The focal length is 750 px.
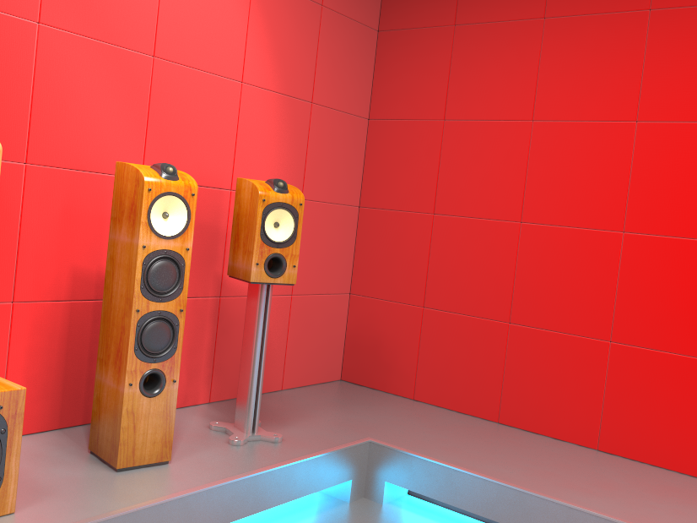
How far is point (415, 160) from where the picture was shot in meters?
4.04

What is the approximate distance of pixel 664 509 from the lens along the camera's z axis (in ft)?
8.95

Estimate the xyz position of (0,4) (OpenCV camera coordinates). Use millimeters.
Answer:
(-1182, -872, 2540)

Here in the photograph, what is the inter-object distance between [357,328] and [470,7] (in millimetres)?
1842

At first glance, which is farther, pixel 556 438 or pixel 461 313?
pixel 461 313

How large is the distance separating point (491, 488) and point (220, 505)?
1027 mm

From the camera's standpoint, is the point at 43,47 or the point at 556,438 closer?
the point at 43,47

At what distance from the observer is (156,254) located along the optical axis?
2539 mm

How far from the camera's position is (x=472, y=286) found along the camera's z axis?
3.82 metres

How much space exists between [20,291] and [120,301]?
0.44 meters

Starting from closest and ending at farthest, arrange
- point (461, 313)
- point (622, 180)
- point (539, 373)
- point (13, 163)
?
1. point (13, 163)
2. point (622, 180)
3. point (539, 373)
4. point (461, 313)

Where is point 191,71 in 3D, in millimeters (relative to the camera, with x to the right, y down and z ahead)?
(-676, -816, 3208)

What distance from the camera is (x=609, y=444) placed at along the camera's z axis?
338 cm

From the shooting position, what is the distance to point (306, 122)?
3829mm

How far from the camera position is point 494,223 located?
12.3 feet

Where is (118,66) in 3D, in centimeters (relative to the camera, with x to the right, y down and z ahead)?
(-90, -76, 293)

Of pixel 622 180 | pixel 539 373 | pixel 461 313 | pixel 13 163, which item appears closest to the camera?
pixel 13 163

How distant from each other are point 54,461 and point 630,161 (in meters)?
2.65

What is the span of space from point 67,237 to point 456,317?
1.96 m

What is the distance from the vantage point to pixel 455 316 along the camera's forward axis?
3.88 m

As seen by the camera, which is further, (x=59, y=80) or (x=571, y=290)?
(x=571, y=290)

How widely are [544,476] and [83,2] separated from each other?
2535mm

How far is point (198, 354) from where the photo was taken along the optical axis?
3.44 m
